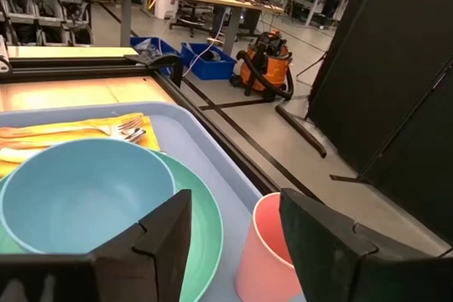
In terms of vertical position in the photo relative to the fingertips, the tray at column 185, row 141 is further up.
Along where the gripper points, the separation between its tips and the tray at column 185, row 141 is 14.4 inches.
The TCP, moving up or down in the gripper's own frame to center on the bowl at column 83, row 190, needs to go 3.5 inches down.
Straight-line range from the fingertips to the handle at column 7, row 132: 15.8 inches.
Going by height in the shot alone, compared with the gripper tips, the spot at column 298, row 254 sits lower.
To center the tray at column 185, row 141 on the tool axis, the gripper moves 2.1 inches left and 3.8 inches down.
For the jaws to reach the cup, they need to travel 1.5 inches right, 4.9 inches down and 3.2 inches forward.
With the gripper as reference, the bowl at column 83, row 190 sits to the left.
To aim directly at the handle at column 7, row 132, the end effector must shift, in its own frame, down.
